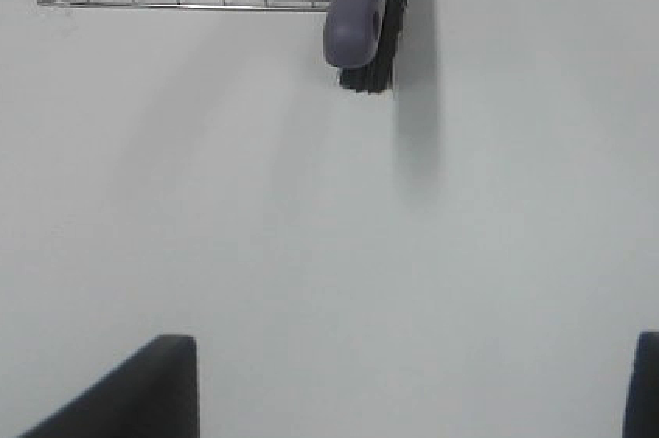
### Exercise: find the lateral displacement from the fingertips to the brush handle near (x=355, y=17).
Probably 0.024 m left.

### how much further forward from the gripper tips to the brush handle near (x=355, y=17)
Roughly 0.320 m ahead of the tips.

